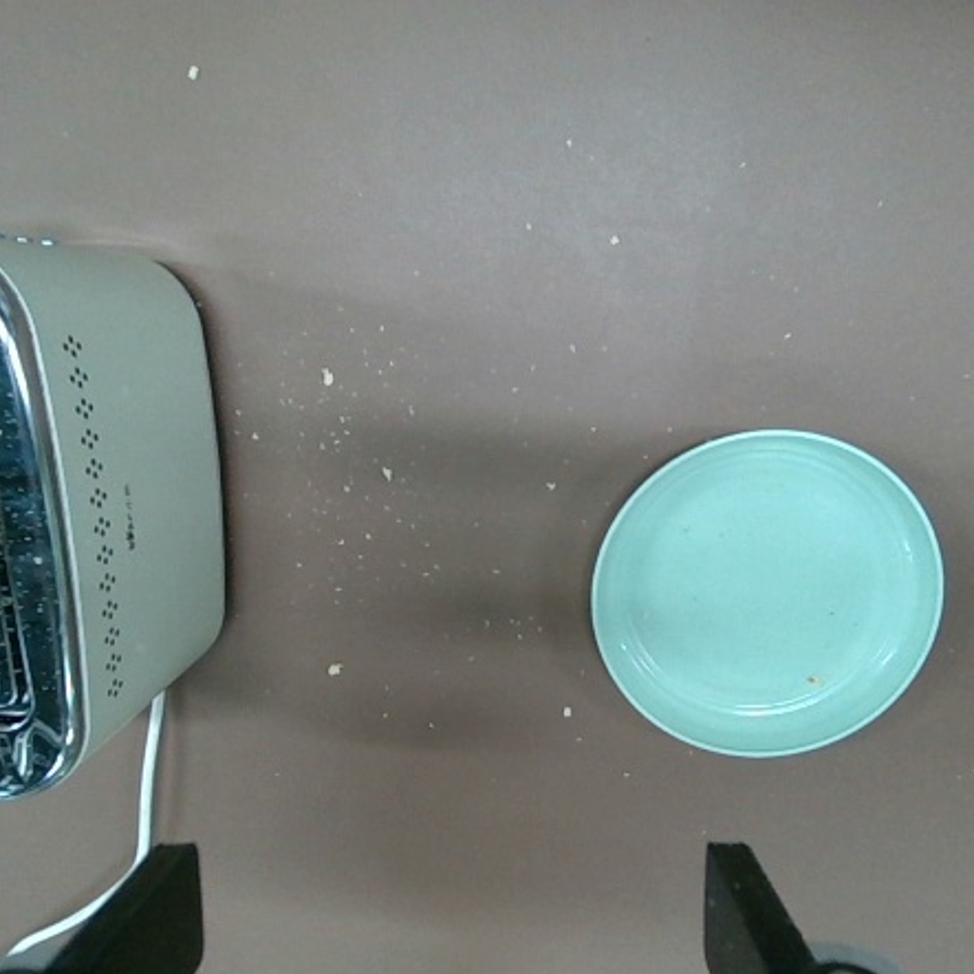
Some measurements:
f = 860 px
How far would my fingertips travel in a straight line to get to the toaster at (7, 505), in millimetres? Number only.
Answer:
271
